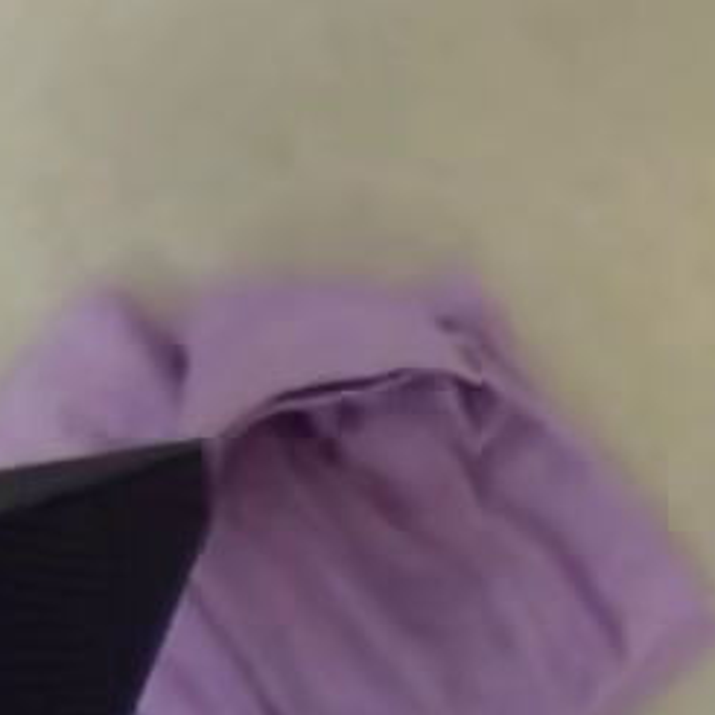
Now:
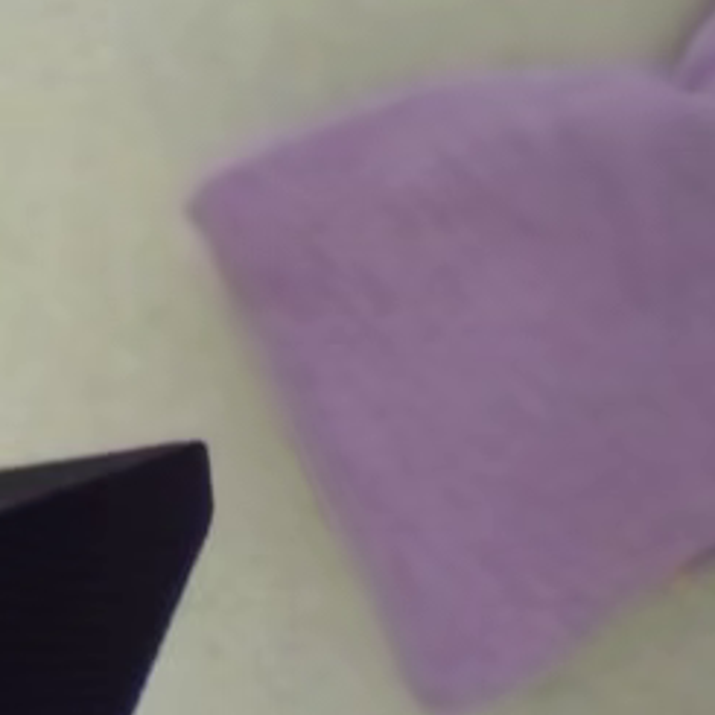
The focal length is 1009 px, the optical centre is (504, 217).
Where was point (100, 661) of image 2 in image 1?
on the gripper
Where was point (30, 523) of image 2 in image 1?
on the gripper
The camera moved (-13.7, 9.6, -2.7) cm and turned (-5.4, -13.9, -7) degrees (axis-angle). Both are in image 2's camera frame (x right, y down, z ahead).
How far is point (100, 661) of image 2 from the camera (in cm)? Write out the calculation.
Match in image 1: it moves with the camera, so can't triangulate
Estimated depth ≈ 8.1 cm
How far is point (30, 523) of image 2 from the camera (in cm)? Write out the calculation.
Match in image 1: it moves with the camera, so can't triangulate
Estimated depth ≈ 7.0 cm
